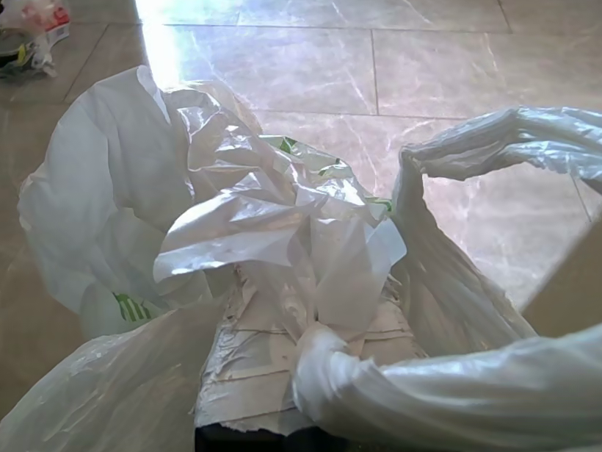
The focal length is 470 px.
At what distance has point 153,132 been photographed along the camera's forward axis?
189mm

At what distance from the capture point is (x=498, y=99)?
4.066 feet

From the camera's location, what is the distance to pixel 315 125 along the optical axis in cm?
115.6

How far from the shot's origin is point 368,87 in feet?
4.137

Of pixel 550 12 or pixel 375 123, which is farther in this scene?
pixel 550 12

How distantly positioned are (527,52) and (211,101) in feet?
4.700

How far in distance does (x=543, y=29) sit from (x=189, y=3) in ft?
3.587

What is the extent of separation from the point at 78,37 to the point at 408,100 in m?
0.993

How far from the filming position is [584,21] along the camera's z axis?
4.909 feet

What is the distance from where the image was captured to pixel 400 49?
137.7 centimetres

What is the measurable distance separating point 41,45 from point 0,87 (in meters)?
0.161

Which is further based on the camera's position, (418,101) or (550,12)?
(550,12)

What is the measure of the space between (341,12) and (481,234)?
90.7cm

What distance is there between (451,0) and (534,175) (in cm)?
78.7

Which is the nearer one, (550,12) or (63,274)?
(63,274)

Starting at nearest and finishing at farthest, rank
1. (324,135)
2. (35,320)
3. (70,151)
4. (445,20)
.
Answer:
(70,151) → (35,320) → (324,135) → (445,20)

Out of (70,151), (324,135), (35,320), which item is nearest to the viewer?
(70,151)

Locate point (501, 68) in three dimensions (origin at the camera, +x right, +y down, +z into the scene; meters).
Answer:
(0.535, -0.423, 1.328)

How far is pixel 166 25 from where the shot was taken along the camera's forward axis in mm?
1443

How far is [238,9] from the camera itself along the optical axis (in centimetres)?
150.9

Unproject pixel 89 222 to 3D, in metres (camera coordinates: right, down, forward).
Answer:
(-0.091, -0.002, 0.197)

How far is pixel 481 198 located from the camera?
102.5cm

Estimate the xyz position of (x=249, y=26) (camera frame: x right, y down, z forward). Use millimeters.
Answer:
(-162, -610, 1443)
